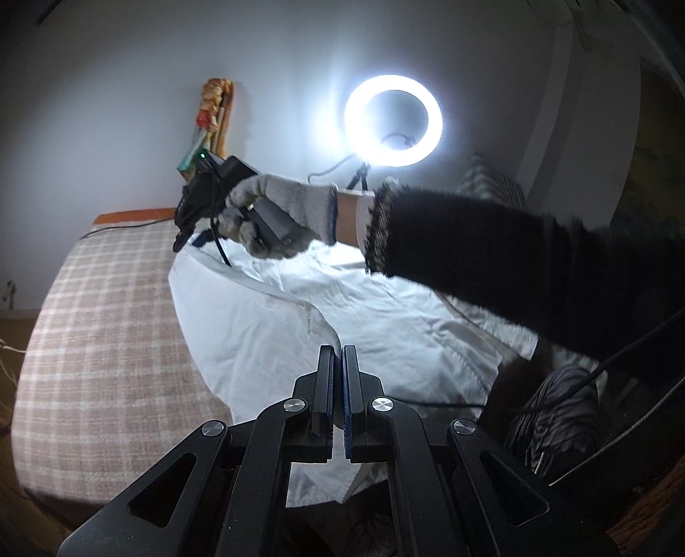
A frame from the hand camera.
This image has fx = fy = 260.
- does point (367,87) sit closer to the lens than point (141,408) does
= No.
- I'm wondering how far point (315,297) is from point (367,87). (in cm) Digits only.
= 52.2
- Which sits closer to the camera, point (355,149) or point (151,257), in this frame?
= point (151,257)
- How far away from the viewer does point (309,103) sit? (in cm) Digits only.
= 52.4
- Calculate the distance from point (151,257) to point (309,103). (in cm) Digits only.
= 49.4
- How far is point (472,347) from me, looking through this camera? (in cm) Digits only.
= 39.8
